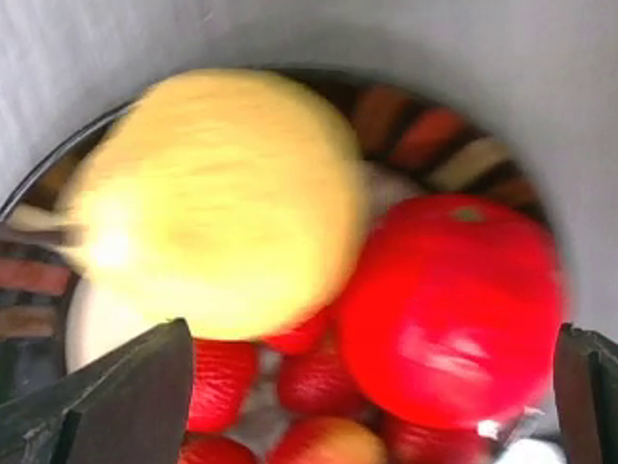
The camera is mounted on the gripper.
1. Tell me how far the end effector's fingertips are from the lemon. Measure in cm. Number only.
5.6
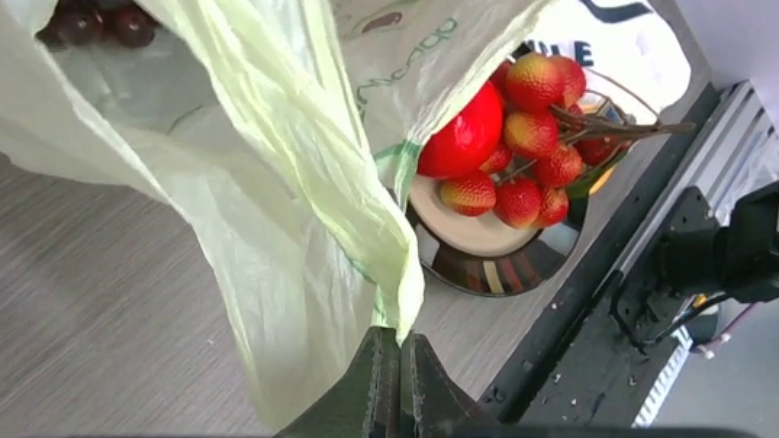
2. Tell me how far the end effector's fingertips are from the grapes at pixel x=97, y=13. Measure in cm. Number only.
26.5
